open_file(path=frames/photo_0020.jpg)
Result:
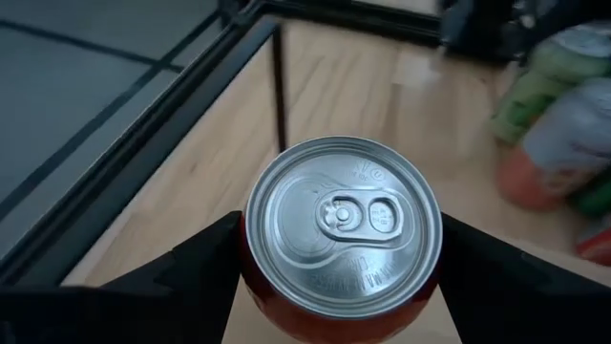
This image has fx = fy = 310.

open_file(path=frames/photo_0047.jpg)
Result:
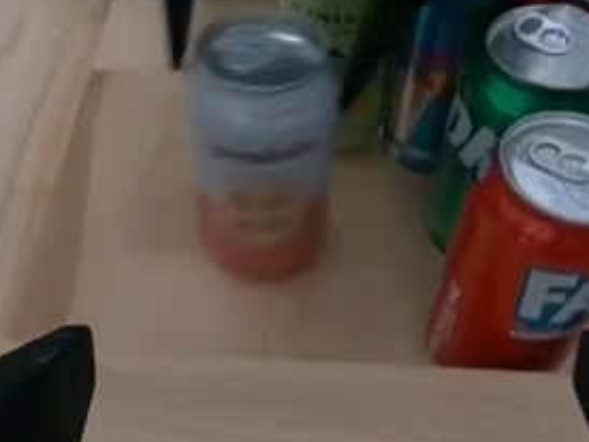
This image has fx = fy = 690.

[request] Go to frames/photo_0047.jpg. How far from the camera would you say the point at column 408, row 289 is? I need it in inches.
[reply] Around 13.9 inches.
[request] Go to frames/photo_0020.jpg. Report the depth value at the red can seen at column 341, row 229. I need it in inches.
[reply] That's 3.4 inches.
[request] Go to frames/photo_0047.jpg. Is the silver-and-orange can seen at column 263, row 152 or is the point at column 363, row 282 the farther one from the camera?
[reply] The point at column 363, row 282, it's more distant.
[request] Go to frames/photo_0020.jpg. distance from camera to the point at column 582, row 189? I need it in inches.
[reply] The depth is 12.2 inches.
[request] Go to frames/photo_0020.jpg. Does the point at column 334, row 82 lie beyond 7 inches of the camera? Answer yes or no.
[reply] yes
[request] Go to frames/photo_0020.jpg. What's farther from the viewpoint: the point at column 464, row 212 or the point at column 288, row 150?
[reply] It would be the point at column 464, row 212.
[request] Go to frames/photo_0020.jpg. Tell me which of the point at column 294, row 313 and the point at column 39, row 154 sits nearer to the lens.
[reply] Pretty sure it's the point at column 294, row 313.
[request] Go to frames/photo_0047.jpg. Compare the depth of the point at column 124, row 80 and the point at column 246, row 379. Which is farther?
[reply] My answer is the point at column 124, row 80.
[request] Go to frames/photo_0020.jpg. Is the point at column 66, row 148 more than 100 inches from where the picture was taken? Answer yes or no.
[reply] no
